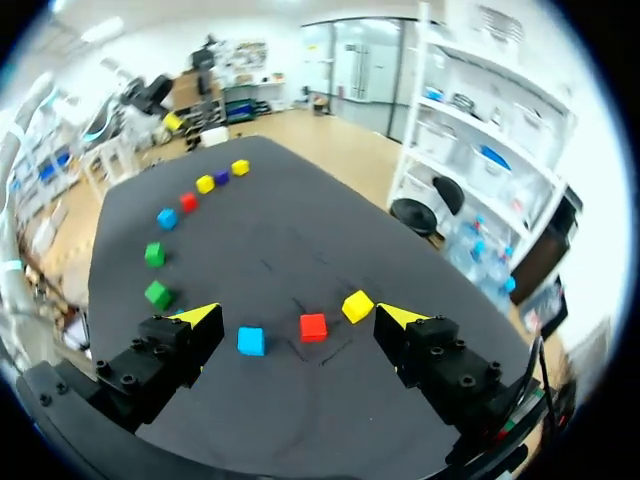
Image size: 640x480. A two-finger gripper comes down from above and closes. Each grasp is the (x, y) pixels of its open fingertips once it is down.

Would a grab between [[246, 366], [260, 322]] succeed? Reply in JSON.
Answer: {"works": true}

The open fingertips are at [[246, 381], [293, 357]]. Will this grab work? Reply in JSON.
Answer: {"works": false, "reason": "misses"}

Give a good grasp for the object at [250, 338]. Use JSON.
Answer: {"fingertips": [[233, 342], [273, 345]]}

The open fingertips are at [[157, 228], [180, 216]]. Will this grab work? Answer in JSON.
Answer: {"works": true}

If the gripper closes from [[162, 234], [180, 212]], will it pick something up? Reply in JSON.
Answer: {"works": true}

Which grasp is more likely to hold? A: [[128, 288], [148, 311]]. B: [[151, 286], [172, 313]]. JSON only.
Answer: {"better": "B", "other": "misses"}

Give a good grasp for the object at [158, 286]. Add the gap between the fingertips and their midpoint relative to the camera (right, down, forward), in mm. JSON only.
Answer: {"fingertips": [[151, 312], [168, 284]], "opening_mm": 59, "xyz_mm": [-237, 105, 272]}

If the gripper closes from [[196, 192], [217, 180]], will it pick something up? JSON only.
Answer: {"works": false, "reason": "blocked"}

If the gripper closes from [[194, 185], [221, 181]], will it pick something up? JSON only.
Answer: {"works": false, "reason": "slips"}

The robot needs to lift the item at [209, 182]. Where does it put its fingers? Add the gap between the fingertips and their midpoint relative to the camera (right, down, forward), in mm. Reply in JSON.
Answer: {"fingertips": [[192, 189], [220, 185]], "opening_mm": 79, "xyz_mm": [-261, -120, 500]}

